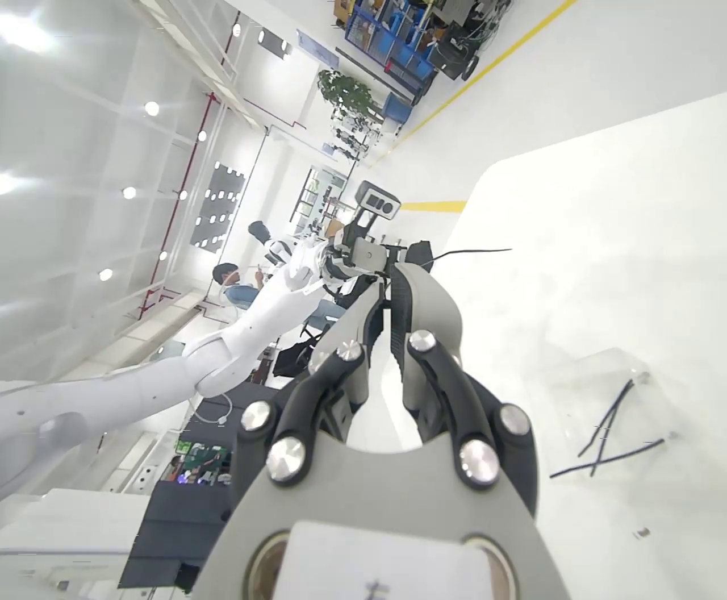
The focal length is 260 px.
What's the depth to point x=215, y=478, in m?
approx. 3.710 metres

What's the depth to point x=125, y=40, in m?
approx. 3.804 metres

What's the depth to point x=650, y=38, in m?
approx. 1.120 metres

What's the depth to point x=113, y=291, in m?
approx. 5.179 metres

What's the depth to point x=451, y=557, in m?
approx. 0.048 metres

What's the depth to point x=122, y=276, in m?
approx. 5.253 metres

